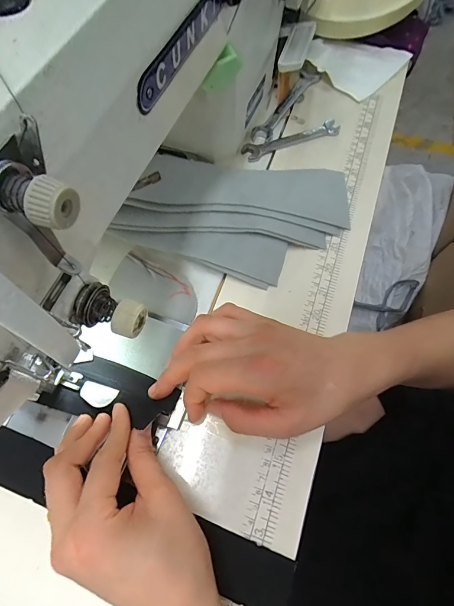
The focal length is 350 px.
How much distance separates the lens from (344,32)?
1.430 feet

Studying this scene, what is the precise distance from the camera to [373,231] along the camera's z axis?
1022 millimetres

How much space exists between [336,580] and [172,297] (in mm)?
342

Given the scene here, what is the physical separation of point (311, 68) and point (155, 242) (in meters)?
0.304

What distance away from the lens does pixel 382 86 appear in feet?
1.422

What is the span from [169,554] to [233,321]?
0.152 m

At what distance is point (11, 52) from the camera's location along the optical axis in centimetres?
11.9

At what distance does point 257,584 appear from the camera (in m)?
0.237

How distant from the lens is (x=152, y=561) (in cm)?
18.6

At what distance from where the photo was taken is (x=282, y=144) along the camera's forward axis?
0.395 metres

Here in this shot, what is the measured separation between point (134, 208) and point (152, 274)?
0.207 feet

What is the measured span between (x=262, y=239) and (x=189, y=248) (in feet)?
0.225

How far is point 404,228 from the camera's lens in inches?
39.87

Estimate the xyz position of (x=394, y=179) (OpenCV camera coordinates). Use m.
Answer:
(0.494, -0.365, 1.029)

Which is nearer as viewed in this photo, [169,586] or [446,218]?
[169,586]

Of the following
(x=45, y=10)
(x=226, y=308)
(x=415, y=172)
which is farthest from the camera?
(x=415, y=172)

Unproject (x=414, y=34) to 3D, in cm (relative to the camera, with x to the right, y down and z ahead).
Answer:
(25.2, -36.1, 47.0)

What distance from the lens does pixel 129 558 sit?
0.184 m

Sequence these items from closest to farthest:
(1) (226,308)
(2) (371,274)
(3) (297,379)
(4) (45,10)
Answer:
(4) (45,10), (3) (297,379), (1) (226,308), (2) (371,274)

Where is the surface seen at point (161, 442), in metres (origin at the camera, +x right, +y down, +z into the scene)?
(-0.051, 0.109, 0.273)

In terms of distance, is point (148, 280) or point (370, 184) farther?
point (370, 184)

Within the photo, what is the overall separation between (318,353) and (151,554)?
15.8cm

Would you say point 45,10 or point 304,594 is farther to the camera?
point 304,594
